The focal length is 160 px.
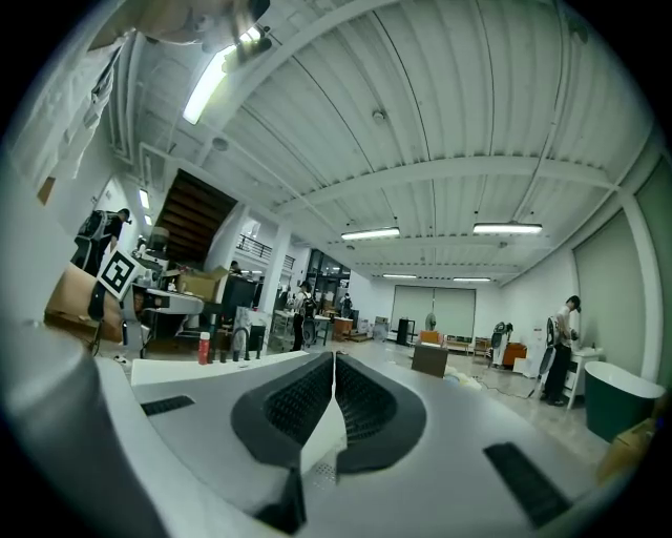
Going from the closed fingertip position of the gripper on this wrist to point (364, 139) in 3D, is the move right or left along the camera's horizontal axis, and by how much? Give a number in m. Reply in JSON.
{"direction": "right", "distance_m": 0.334}

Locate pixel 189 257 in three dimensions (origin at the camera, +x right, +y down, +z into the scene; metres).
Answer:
(-3.447, -0.356, 2.910)

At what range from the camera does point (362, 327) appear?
6.089m

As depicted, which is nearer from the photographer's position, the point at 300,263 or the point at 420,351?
the point at 420,351

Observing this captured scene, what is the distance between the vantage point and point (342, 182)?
220.4 cm

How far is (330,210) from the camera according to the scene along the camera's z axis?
3042 millimetres

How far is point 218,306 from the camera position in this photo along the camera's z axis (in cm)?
180.8

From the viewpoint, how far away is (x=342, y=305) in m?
5.597

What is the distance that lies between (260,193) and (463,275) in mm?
6375

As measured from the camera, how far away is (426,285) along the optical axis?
225.52 inches

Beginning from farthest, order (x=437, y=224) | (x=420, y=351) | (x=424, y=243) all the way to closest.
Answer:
(x=424, y=243), (x=437, y=224), (x=420, y=351)

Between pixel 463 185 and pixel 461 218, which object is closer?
pixel 463 185

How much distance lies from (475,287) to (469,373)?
11.600 ft

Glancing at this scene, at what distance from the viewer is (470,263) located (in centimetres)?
426.5

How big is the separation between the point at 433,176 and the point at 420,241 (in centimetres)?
212.0

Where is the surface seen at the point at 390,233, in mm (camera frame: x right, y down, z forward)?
(1005, -736, 2826)

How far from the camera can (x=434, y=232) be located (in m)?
3.112

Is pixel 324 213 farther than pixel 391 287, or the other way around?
pixel 391 287

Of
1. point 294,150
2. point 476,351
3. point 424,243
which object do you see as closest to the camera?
point 294,150

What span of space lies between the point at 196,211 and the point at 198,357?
317.1 centimetres

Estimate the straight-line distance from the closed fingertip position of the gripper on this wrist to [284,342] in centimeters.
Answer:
417.0

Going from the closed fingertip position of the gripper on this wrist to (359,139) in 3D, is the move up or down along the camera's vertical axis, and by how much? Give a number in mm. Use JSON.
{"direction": "up", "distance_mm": 1597}

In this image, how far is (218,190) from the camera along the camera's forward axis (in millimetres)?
2332

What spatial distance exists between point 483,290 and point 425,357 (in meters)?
5.248

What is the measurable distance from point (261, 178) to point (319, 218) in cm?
146.3

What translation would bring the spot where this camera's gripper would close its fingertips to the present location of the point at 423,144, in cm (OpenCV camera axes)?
(100.1, -151.9, 126.2)

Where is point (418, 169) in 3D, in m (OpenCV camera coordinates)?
(1.013, -1.279, 1.620)
